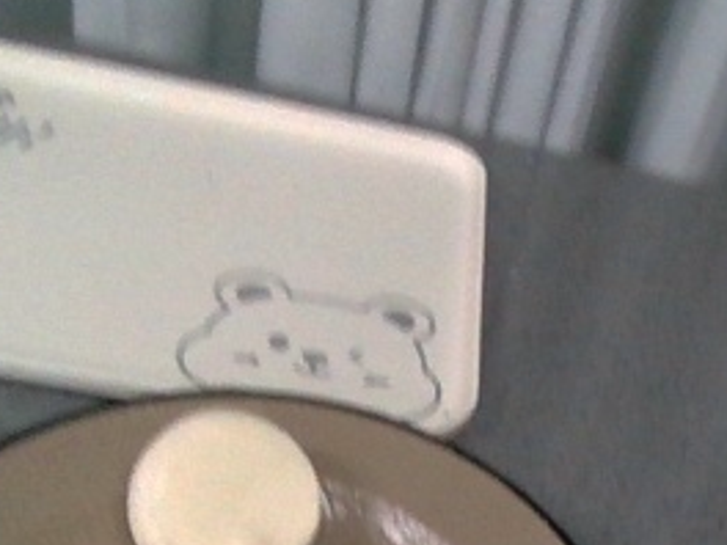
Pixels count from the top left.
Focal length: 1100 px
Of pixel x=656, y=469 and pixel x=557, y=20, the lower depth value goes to pixel x=656, y=469.
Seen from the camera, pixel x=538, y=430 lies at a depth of 46.6 centimetres.
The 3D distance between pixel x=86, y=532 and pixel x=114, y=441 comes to 3.1 centimetres.
